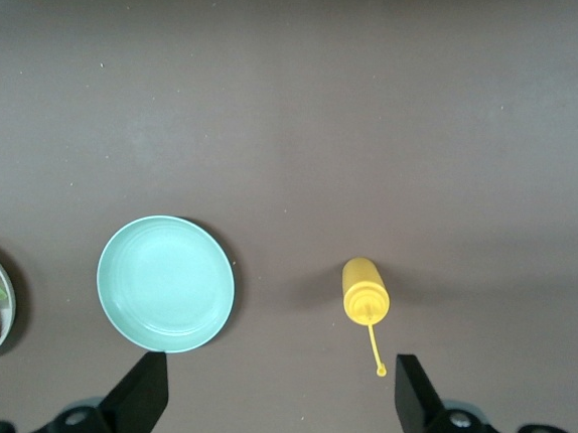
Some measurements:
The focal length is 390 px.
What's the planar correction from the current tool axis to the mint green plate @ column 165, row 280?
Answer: Shift 19.6 cm left and 7.2 cm down.
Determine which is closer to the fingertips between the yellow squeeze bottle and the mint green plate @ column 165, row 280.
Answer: It's the yellow squeeze bottle that's closer.
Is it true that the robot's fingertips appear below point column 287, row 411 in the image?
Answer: No.
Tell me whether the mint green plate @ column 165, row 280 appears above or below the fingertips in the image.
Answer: In the image, the mint green plate @ column 165, row 280 is above the fingertips.
